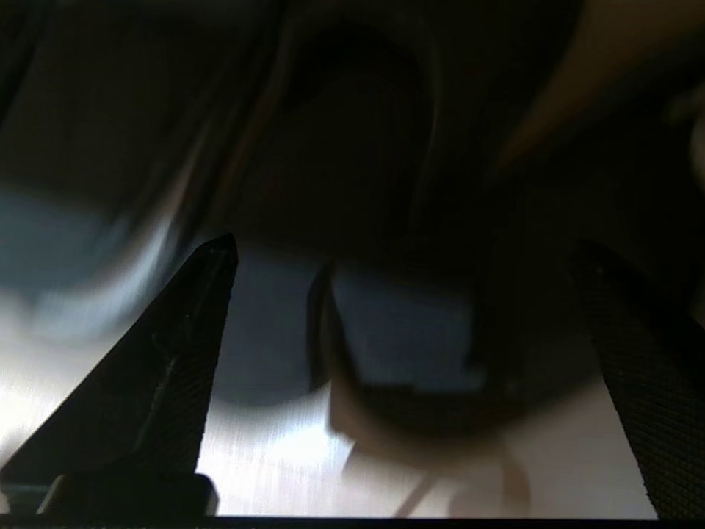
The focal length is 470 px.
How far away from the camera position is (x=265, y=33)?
0.675ft

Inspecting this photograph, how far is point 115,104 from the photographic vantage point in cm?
20.7

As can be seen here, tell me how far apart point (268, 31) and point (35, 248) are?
0.137 metres

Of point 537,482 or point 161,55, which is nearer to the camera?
point 537,482

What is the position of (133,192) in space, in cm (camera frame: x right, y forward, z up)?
(-9.1, 20.0, 3.0)

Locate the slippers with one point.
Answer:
(404, 346)

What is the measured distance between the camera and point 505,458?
18.4cm

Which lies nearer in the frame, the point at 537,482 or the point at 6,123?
the point at 537,482

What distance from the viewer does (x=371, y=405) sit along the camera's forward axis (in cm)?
19.2

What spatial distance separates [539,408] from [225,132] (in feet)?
0.565

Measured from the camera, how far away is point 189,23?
0.212 metres

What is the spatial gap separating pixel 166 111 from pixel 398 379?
0.149 metres

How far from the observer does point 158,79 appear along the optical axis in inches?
8.18

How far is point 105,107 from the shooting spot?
0.678 ft

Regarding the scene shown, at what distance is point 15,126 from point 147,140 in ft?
0.206

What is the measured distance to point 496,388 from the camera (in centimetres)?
18.7

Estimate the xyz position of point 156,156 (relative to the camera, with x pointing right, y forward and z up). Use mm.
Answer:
(-82, 202, 46)

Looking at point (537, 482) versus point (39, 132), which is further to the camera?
point (39, 132)
